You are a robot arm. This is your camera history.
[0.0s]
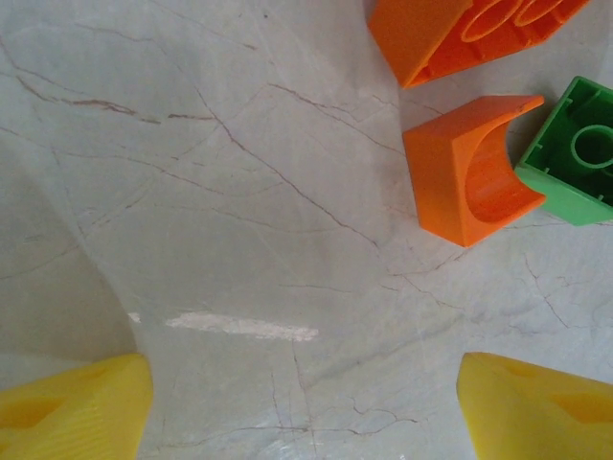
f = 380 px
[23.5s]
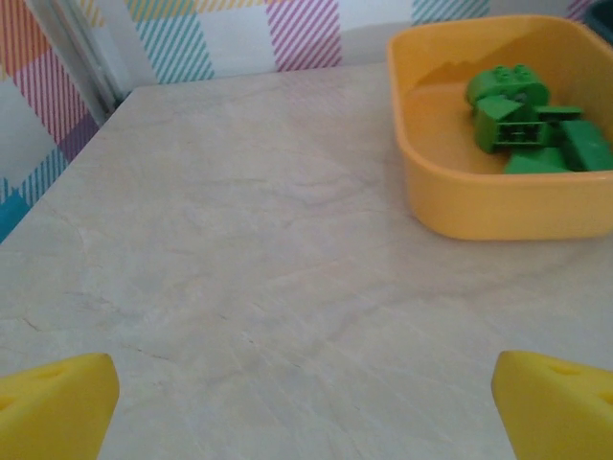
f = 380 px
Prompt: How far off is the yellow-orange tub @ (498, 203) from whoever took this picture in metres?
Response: Around 0.215 m.

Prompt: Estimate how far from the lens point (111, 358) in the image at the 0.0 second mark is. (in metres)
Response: 0.086 m or so.

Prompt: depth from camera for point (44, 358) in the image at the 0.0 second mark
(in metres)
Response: Around 0.085 m.

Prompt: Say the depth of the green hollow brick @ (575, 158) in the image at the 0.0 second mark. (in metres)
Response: Depth: 0.110 m.

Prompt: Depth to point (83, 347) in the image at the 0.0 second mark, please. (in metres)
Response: Depth: 0.088 m.

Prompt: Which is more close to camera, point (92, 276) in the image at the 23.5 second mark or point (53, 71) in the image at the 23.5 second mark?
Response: Point (92, 276) in the image at the 23.5 second mark sits closer.

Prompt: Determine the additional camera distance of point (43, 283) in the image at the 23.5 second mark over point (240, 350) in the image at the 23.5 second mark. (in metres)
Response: Something like 0.061 m.

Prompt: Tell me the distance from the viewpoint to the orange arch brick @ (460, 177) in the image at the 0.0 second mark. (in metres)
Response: Approximately 0.094 m.

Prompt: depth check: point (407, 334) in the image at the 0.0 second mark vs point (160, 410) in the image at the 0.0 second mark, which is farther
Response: Point (407, 334) in the image at the 0.0 second mark, by depth.

